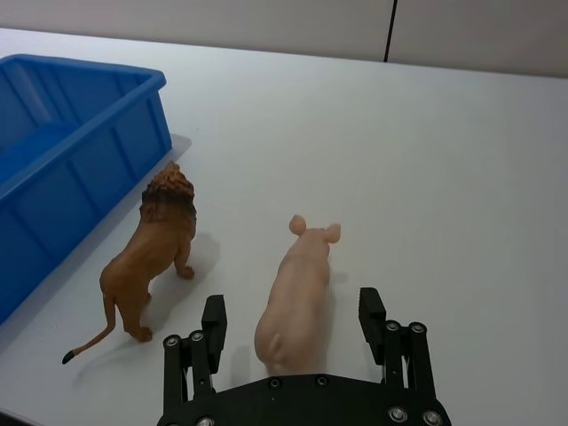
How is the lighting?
Soft and fairly even, with faint shadows.
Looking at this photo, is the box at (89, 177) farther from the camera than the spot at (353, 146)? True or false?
false
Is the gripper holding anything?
No, its fingers are open on either side of the toy pig, and it doesn't appear to be gripping anything.
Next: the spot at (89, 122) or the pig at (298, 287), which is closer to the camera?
It looks like the pig at (298, 287) is nearer.
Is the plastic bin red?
No, the plastic bin is blue.
